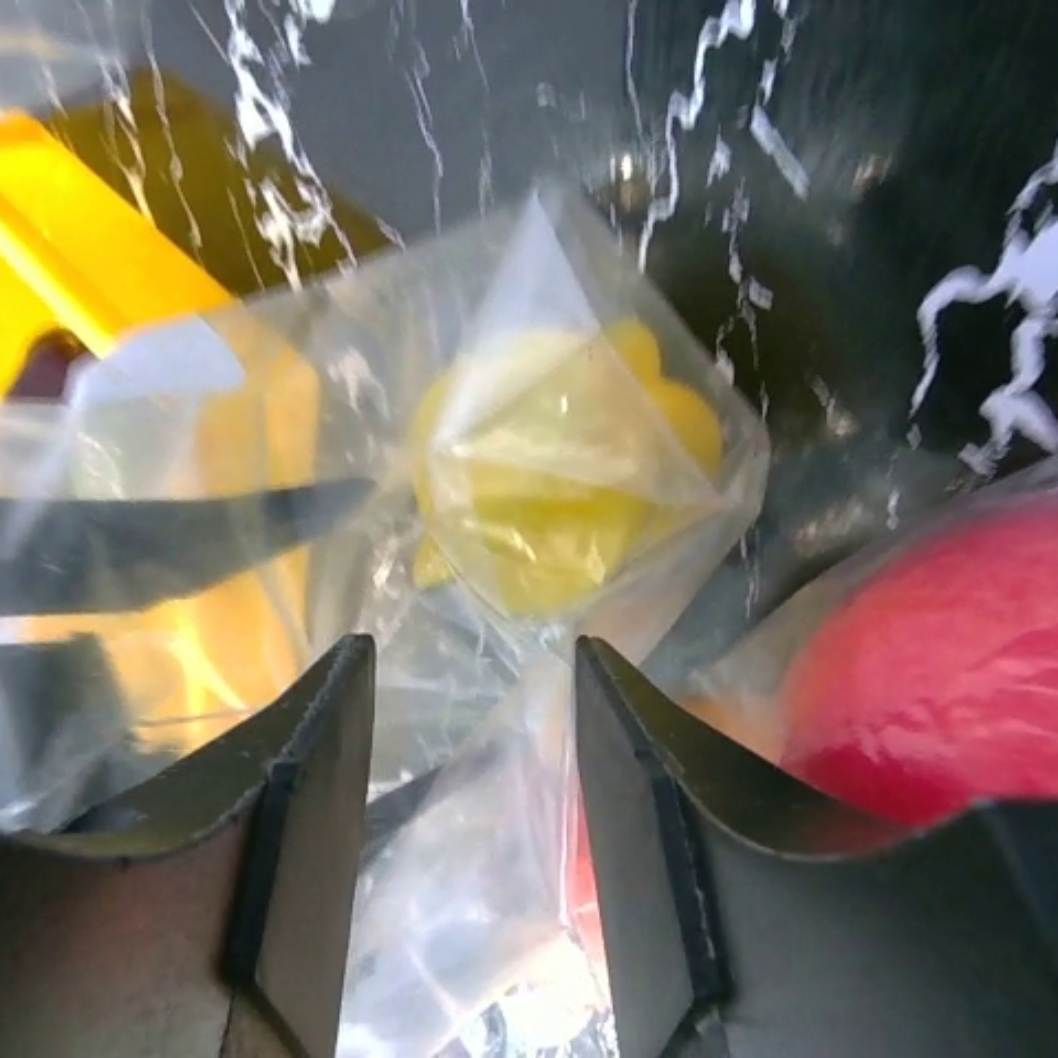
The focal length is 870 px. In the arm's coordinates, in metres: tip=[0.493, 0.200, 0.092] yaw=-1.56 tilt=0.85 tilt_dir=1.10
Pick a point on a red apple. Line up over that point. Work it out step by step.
Red apple: pixel (1006, 662)
Spot straight below the gripper: (593, 577)
Error right in the image ~ 0.073 m
Error up in the image ~ 0.027 m, ignoring height (the point only appears below the landing spot because of the viewpoint)
Image right, in the arm's axes = (cos(yaw), sin(yaw)) = (cos(-1.56), sin(-1.56)) = (0.011, -1.000)
Image up, in the arm's axes = (-sin(yaw), cos(yaw)) = (1.000, 0.011)
Move = error right * image right + error up * image up = 0.073 * (0.011, -1.000) + 0.027 * (1.000, 0.011) = (0.028, -0.073) m
Target = tip + move = (0.493, 0.200) + (0.028, -0.073) = (0.521, 0.127) m
Distance to move = sqrt(0.028**2 + (-0.073)**2) = 0.078 m
Lined up already (within 0.02 m)? 0.078 >= 0.02, so no
